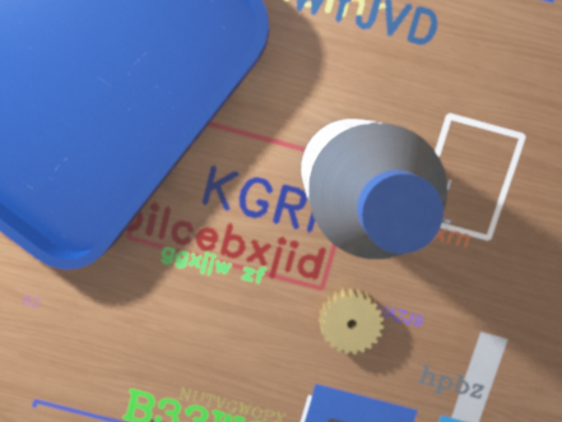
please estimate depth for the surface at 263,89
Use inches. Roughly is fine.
approx. 14 inches

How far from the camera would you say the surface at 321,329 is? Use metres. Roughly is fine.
approx. 0.37 metres

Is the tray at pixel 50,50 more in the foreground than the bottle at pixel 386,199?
no

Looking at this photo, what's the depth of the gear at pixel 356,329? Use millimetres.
approx. 370 millimetres

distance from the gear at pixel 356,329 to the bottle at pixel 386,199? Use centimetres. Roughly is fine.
approx. 20 centimetres

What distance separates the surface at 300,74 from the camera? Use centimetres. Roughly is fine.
approx. 35 centimetres

